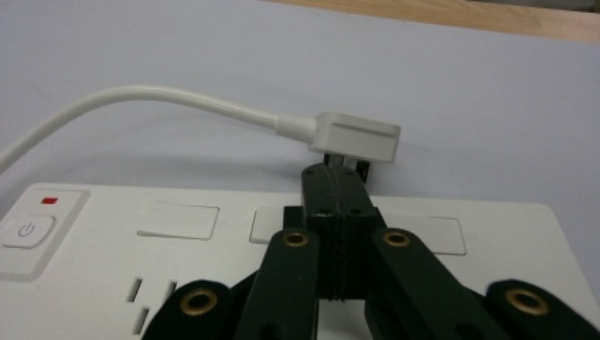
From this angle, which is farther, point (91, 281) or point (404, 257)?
point (91, 281)

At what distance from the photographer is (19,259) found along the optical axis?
110 mm

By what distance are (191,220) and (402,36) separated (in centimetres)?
20.5

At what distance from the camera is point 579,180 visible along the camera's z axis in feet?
0.468

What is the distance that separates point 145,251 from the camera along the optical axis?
0.361 feet

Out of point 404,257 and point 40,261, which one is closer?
point 404,257

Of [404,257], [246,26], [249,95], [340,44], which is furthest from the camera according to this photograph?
[246,26]

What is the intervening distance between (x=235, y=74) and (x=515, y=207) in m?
0.182

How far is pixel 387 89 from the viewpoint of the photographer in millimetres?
194

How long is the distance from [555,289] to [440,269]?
0.203ft

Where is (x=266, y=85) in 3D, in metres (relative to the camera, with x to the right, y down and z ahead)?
(-0.022, -0.056, 0.206)

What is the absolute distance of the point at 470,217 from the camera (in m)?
0.109

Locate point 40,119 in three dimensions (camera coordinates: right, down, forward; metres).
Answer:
(-0.172, -0.033, 0.202)

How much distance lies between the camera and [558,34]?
0.822 ft

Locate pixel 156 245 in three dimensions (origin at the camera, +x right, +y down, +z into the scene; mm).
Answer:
(-52, 28, 111)

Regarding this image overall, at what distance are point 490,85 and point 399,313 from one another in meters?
0.182

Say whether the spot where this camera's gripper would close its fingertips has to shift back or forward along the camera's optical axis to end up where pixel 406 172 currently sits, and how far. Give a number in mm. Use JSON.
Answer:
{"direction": "forward", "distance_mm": 41}

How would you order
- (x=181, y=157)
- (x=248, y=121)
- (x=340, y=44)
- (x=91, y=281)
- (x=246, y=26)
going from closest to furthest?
(x=91, y=281) < (x=248, y=121) < (x=181, y=157) < (x=340, y=44) < (x=246, y=26)

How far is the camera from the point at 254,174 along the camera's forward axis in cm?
15.9

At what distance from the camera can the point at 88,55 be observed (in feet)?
0.825

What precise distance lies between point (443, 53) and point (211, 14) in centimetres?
20.3

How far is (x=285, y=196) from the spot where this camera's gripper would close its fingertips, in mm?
14

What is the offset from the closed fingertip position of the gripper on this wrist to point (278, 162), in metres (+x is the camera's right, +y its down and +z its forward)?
(-0.020, -0.010, 0.051)

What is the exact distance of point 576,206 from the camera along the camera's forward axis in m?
0.135

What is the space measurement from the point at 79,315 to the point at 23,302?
0.022 m

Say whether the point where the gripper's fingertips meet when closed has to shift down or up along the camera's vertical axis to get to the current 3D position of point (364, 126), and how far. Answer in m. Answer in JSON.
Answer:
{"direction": "up", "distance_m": 0.024}

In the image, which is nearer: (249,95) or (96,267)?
(96,267)
